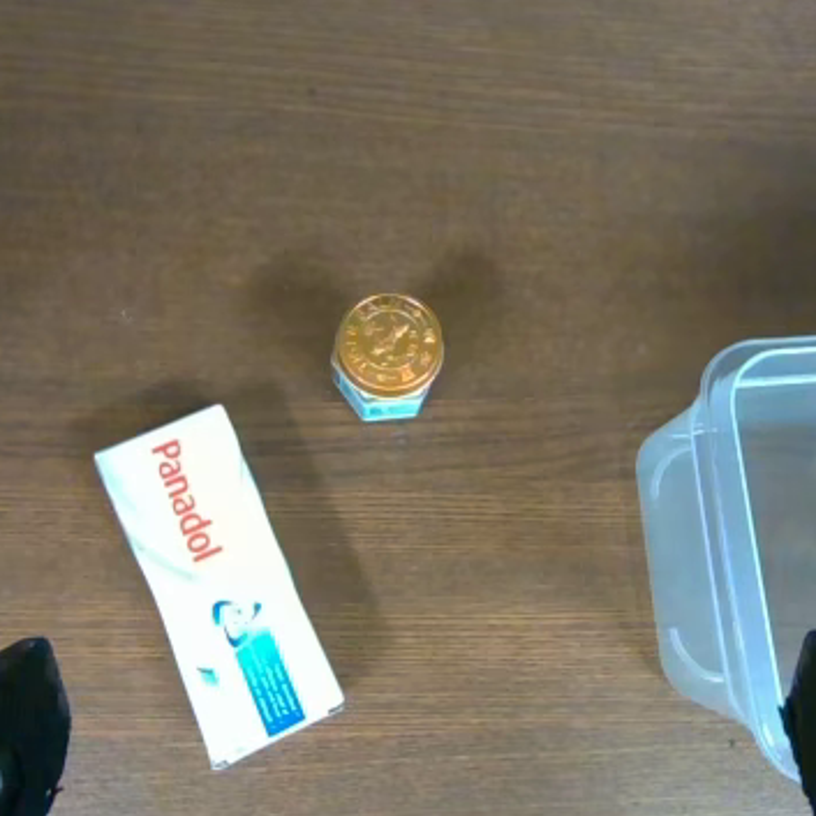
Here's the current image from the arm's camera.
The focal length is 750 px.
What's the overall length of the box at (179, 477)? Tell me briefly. I make the box at (179, 477) about 11.8 cm.
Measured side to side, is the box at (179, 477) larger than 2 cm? Yes
